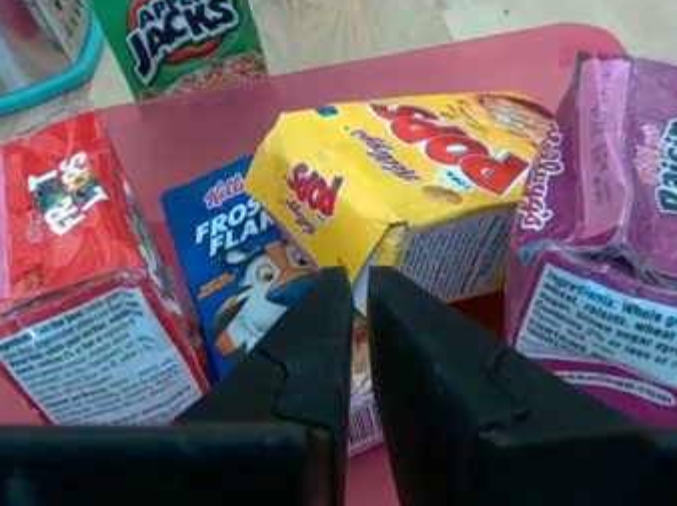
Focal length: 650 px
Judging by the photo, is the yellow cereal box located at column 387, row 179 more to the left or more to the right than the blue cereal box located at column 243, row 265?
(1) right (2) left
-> 1
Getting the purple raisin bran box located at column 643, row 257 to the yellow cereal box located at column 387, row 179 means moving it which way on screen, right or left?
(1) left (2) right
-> 1
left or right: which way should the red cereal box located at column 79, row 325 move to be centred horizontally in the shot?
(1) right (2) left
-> 1
